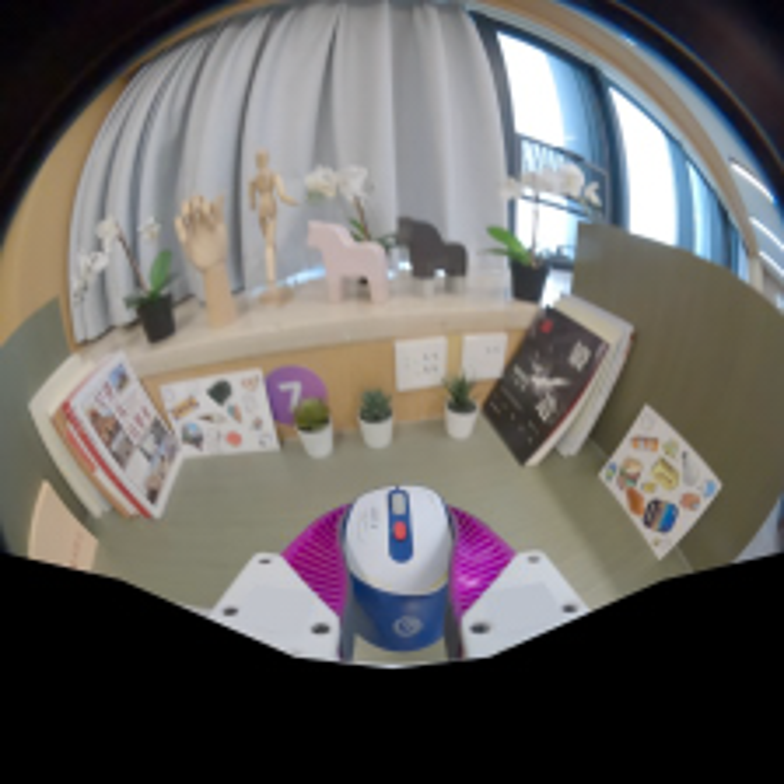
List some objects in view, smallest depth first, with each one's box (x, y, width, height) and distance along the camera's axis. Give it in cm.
- white orchid plant: [486, 161, 116, 105]; 34.5 cm
- wooden hand model: [175, 196, 63, 133]; 37.8 cm
- wooden mannequin: [248, 150, 50, 151]; 44.9 cm
- black book: [483, 308, 126, 158]; 46.8 cm
- sticker sheet: [161, 371, 119, 87]; 47.2 cm
- small potted plant: [294, 399, 38, 59]; 47.8 cm
- white orchid plant: [304, 164, 92, 88]; 47.9 cm
- pink horse figurine: [308, 220, 80, 84]; 48.5 cm
- purple round sign: [266, 368, 60, 56]; 49.0 cm
- small potted plant: [360, 388, 32, 60]; 49.6 cm
- small potted plant: [444, 374, 36, 67]; 50.7 cm
- black horse figurine: [396, 217, 73, 73]; 50.7 cm
- small potted plant: [486, 228, 64, 73]; 51.0 cm
- white power outlet: [396, 336, 52, 56]; 51.2 cm
- white power outlet: [462, 332, 46, 50]; 53.4 cm

